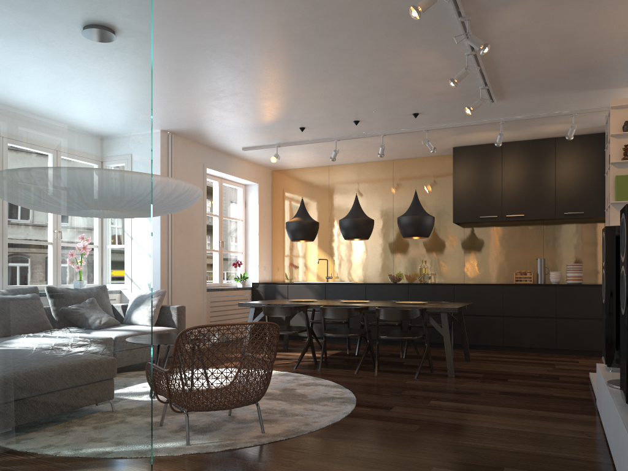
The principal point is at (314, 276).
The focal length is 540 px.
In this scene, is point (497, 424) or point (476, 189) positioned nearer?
point (497, 424)

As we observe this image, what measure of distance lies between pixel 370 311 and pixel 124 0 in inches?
233

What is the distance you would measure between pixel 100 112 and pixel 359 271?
253 inches

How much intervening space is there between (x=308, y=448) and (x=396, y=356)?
12.3 ft

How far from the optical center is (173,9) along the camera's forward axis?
3.67 metres

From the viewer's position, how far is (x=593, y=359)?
21.0 feet

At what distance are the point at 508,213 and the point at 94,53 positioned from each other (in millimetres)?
5991

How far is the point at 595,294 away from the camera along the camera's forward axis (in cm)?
662

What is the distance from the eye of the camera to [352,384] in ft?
16.1

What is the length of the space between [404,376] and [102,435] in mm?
3418

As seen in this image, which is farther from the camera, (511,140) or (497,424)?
(511,140)

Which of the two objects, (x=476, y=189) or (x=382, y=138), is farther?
(x=476, y=189)

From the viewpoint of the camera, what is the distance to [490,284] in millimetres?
7128

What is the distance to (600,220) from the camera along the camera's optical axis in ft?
23.7

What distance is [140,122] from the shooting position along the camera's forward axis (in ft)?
7.73

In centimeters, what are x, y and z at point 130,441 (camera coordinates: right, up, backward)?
(-81, -72, -238)

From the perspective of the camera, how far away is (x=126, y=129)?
239cm

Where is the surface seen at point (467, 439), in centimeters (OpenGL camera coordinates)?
(92, -99, -328)

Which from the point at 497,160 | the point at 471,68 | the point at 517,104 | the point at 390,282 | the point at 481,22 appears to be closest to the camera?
the point at 481,22

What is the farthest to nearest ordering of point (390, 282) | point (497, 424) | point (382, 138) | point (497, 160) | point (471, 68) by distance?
1. point (390, 282)
2. point (497, 160)
3. point (382, 138)
4. point (471, 68)
5. point (497, 424)

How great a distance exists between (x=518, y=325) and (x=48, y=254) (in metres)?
5.92

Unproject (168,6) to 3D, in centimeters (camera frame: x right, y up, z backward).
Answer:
(-97, 180, -362)

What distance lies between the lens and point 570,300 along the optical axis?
6.73 metres
